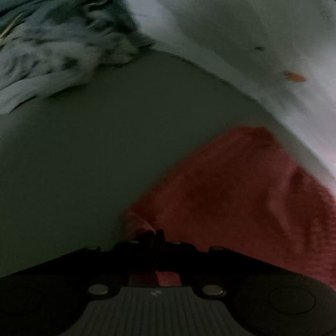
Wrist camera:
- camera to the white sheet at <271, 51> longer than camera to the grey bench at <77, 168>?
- Yes.
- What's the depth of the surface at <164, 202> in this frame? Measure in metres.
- Roughly 0.22 m.
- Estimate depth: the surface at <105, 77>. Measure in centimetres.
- Roughly 34 cm.
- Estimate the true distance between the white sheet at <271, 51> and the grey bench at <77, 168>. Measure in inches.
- Roughly 21 in.
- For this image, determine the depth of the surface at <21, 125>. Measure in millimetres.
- Roughly 215 mm.
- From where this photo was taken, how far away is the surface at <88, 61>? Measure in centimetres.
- Roughly 28 cm.
